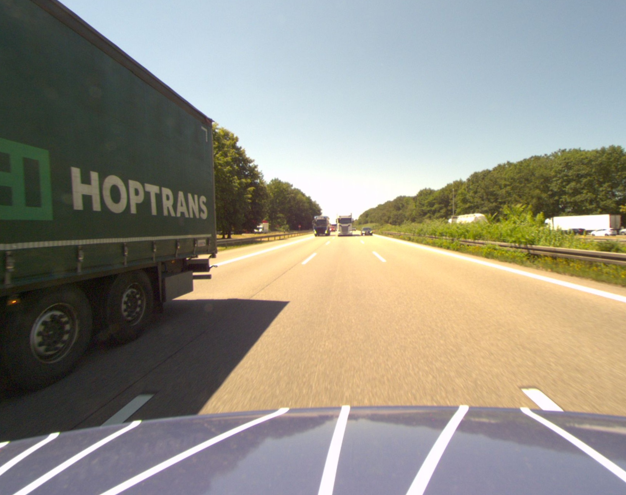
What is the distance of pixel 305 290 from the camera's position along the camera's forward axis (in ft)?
31.0

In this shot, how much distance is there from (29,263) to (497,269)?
1222 centimetres

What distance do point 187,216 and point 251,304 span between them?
2.41 m

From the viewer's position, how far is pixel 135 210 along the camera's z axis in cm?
517

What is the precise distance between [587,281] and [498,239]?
6.36m

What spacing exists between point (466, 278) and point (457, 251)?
10.4 meters

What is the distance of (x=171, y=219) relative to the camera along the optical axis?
20.2 ft

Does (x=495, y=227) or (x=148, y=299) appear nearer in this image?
(x=148, y=299)

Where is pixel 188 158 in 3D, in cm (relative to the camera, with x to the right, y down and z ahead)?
(-232, -169, 680)

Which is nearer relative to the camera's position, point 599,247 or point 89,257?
point 89,257

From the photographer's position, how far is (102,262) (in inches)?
177

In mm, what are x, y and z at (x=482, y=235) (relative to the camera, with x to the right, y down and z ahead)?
(8723, -597, 17073)

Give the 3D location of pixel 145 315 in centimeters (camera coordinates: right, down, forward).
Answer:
(-248, 100, 556)

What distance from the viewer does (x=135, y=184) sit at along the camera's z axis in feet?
17.0

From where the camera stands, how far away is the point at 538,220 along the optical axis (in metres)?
14.1

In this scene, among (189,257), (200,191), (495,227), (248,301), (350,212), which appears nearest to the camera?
(189,257)

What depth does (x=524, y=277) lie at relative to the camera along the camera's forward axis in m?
9.79

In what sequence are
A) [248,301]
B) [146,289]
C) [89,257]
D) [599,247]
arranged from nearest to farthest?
1. [89,257]
2. [146,289]
3. [248,301]
4. [599,247]

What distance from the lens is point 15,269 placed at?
11.2ft

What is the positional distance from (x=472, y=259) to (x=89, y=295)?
1446 cm

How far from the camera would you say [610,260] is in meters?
8.09

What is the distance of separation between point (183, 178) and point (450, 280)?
753cm
